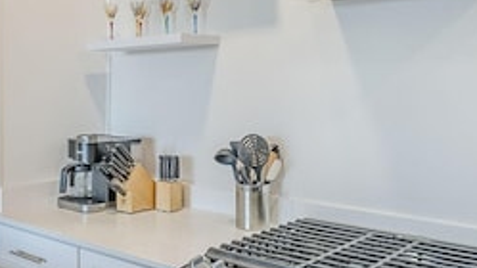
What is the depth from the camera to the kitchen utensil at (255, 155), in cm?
210.4
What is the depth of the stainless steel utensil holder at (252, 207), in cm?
207.8
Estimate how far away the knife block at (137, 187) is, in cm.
239.8
